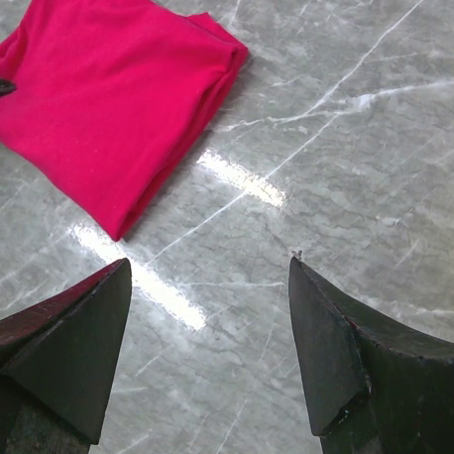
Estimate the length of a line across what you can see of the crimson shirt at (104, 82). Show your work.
Real size: about 20.2 cm
Opposite edges: (36, 167), (165, 8)
Size in pixels = sqrt((165 - 36)^2 + (167 - 8)^2) = 205 px
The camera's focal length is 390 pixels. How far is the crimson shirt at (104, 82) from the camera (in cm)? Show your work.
Depth = focal length * real size / size in pixels = 390 * 20.2 / 205 = 38.4 cm
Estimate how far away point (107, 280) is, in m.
0.122
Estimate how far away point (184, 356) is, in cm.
34.3
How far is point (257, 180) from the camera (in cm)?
34.6
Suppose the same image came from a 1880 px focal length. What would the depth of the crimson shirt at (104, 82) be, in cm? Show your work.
Depth = focal length * real size / size in pixels = 1880 * 20.2 / 205 = 185.2 cm
